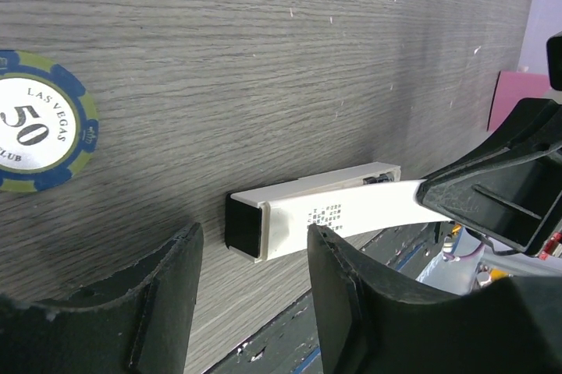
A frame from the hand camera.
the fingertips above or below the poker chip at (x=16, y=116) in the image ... Below
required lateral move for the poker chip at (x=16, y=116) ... Left
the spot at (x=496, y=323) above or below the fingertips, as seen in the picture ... Below
